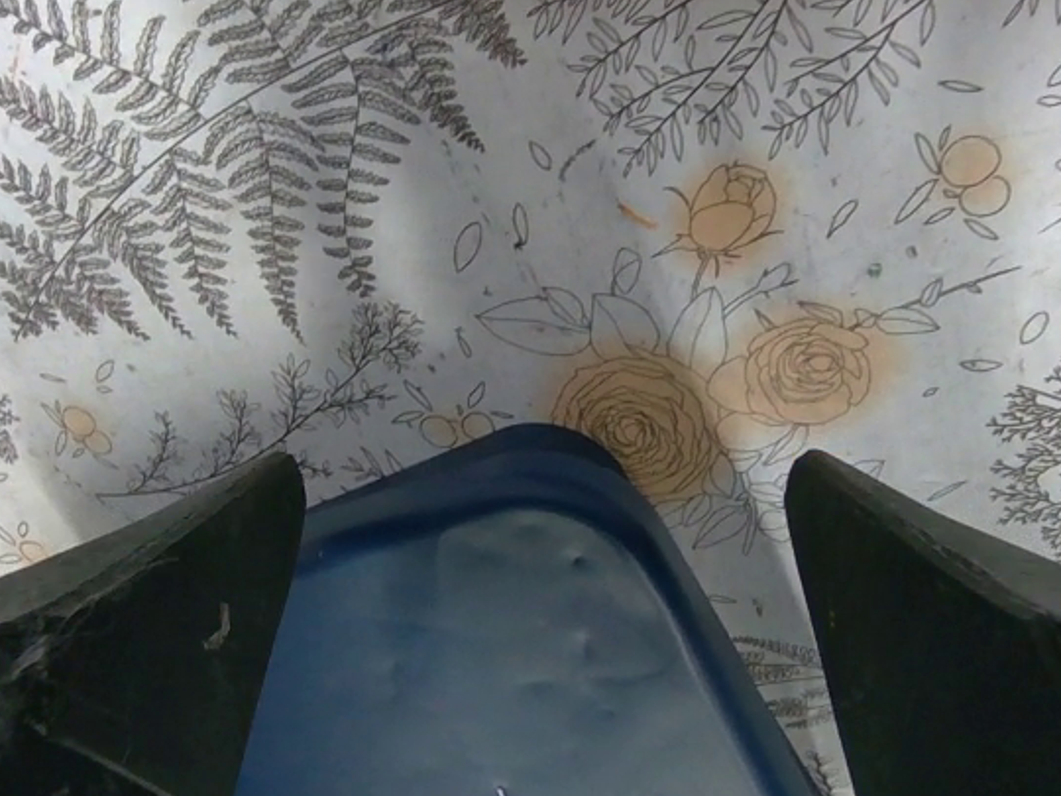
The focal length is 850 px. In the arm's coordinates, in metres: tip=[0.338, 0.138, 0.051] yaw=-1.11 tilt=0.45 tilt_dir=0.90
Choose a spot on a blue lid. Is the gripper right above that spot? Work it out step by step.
Blue lid: at (507, 686)
Spot straight below the gripper: (589, 354)
Gap right in the image ≈ -0.007 m
Gap up in the image ≈ -0.053 m
Image right, in the arm's axes = (cos(yaw), sin(yaw)) = (cos(-1.11), sin(-1.11)) = (0.445, -0.896)
Image up, in the arm's axes = (-sin(yaw), cos(yaw)) = (0.896, 0.445)
Move = gap right * image right + gap up * image up = -0.007 * (0.445, -0.896) + (-0.053) * (0.896, 0.445) = (-0.051, -0.017) m
Target = tip + move = (0.338, 0.138) + (-0.051, -0.017) = (0.287, 0.121) m
Length of the move = sqrt((-0.051)^2 + (-0.017)^2) = 0.054 m
Lined up (within 0.02 m)? 0.054 >= 0.02, so no
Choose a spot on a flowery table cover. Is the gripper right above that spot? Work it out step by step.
Flowery table cover: at (201, 185)
Spot straight below the gripper: (589, 354)
Gap right in the image ≈ -0.089 m
Gap up in the image ≈ 0.035 m
Image right, in the arm's axes = (cos(yaw), sin(yaw)) = (cos(-1.11), sin(-1.11)) = (0.445, -0.896)
Image up, in the arm's axes = (-sin(yaw), cos(yaw)) = (0.896, 0.445)
Move = gap right * image right + gap up * image up = -0.089 * (0.445, -0.896) + 0.035 * (0.896, 0.445) = (-0.008, 0.095) m
Target = tip + move = (0.338, 0.138) + (-0.008, 0.095) = (0.330, 0.233) m
Length of the move = sqrt((-0.008)^2 + 0.095^2) = 0.095 m
Lined up (within 0.02 m)? 0.095 >= 0.02, so no
